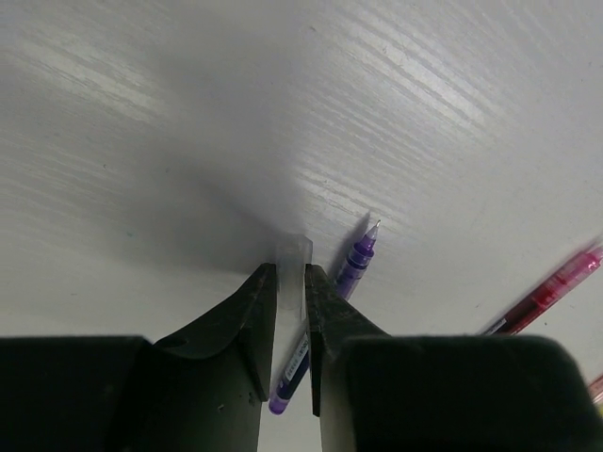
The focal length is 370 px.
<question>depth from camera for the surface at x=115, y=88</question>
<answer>approximately 4.1 inches</answer>
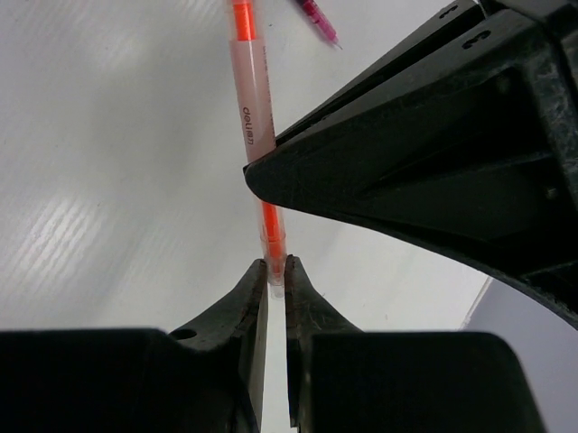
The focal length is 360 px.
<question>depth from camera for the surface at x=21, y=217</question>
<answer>approximately 8.2 inches</answer>
